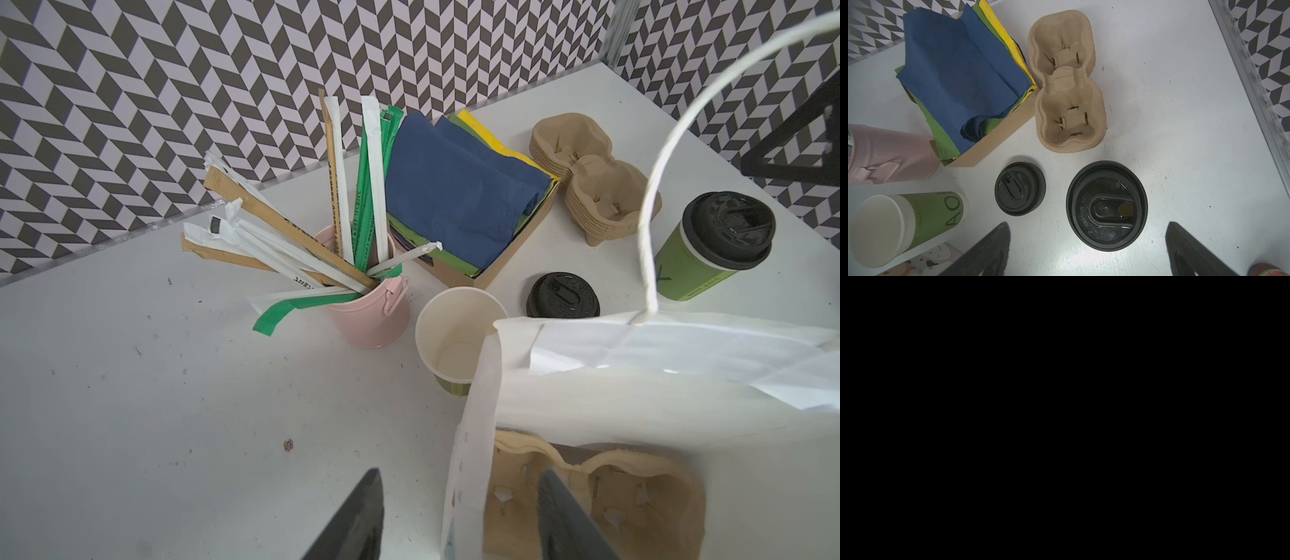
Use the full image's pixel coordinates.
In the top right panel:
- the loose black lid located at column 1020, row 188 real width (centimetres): 8.7
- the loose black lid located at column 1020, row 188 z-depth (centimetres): 26.5
